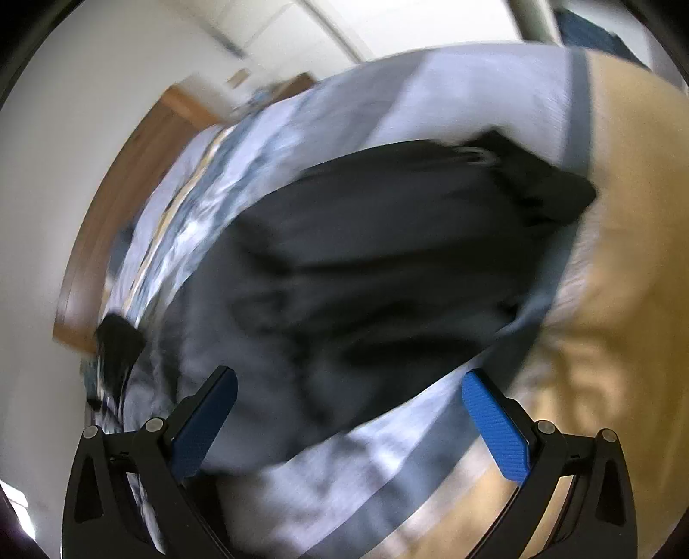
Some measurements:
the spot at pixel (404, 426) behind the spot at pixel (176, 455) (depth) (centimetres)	6.7
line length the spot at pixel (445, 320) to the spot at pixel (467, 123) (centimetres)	17.0
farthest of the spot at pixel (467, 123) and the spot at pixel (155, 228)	spot at pixel (155, 228)
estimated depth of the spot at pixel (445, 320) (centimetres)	11.6
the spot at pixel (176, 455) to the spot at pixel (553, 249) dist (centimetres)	17.8
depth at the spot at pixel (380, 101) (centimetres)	25.8
